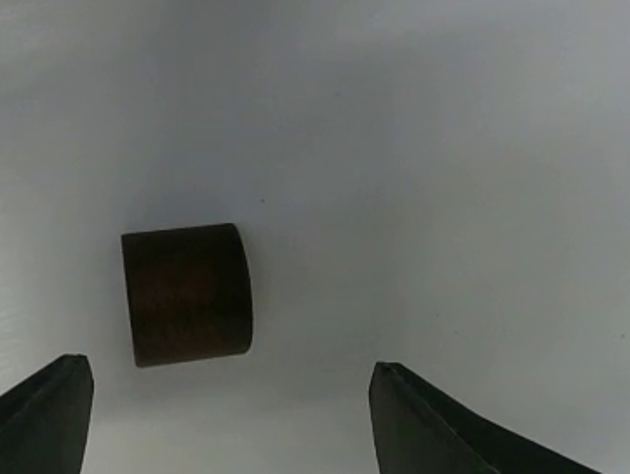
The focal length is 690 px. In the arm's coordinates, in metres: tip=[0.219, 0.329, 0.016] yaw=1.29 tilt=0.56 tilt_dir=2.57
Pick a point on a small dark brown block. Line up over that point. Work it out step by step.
Small dark brown block: at (190, 297)
Going straight down, the gripper lands at: (205, 343)
Offset right in the picture ≈ -0.004 m
Offset up in the picture ≈ 0.012 m
Picture right, in the arm's axes = (cos(yaw), sin(yaw)) = (cos(1.29), sin(1.29)) = (0.277, 0.961)
Picture up, in the arm's axes = (-sin(yaw), cos(yaw)) = (-0.961, 0.277)
Move = offset right · picture right + offset up · picture up = -0.004 · (0.277, 0.961) + 0.012 · (-0.961, 0.277) = (-0.013, -0.001) m
New position = tip + move = (0.219, 0.329) + (-0.013, -0.001) = (0.206, 0.328) m
Length of the move = √((-0.013)² + (-0.001)²) = 0.013 m
Lined up before moving (within 0.02 m)? 0.013 < 0.02, so yes
